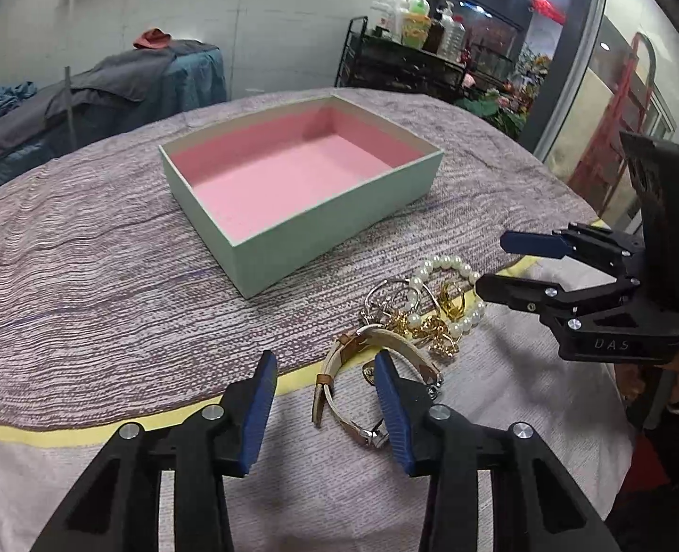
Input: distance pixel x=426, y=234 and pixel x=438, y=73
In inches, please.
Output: 31.5 inches
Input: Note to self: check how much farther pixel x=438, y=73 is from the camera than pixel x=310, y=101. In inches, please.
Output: 17.3 inches
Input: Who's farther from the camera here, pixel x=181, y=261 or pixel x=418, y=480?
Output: pixel x=181, y=261
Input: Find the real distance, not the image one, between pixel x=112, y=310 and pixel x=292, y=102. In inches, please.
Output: 9.7 inches
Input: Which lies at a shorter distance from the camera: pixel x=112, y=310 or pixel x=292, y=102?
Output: pixel x=112, y=310
